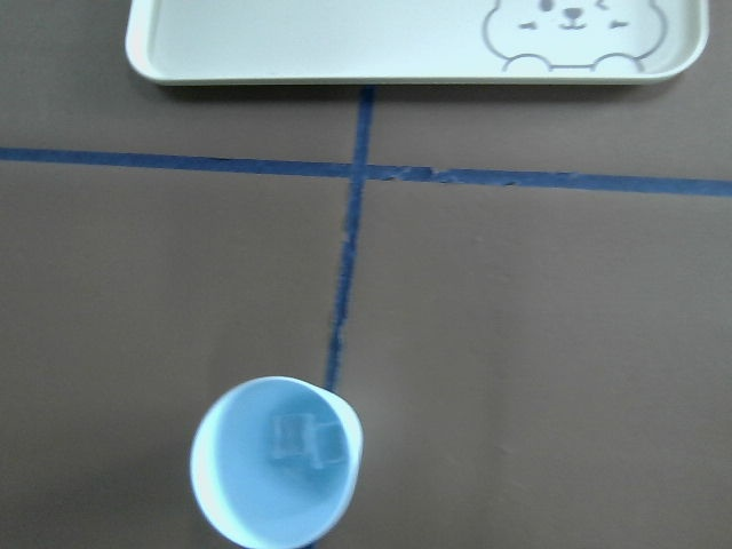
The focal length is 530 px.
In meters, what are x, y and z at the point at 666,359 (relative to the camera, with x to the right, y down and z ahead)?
(0.178, 0.052, 0.314)

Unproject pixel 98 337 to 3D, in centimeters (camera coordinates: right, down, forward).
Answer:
(-18.4, 4.5, 36.2)

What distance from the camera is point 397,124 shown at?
361mm

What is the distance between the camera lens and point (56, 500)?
34.6 cm

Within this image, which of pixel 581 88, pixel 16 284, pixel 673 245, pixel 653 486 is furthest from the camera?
pixel 16 284

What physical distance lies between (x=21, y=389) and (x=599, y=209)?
0.404m

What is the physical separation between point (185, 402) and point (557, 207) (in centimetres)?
27.1

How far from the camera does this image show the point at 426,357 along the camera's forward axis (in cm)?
33.2

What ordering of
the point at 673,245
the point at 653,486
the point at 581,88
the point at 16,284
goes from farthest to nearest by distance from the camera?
the point at 16,284 → the point at 581,88 → the point at 673,245 → the point at 653,486

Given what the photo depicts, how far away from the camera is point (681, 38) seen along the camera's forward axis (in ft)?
1.132

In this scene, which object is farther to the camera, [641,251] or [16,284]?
[16,284]

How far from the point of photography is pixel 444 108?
1.176 ft

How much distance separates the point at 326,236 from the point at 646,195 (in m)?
0.205

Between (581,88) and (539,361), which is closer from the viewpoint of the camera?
(539,361)

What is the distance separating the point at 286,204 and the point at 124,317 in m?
0.136

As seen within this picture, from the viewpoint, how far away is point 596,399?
31.5 cm

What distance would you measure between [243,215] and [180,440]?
15.4cm

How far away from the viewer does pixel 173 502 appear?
33.6 cm

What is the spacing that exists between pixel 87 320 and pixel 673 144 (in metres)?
0.405

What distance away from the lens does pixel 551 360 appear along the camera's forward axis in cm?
32.2

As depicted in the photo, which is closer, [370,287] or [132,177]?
[370,287]

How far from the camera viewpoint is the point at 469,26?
36.6 cm

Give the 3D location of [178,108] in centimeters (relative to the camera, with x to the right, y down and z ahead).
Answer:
(-13.7, -12.0, 38.4)
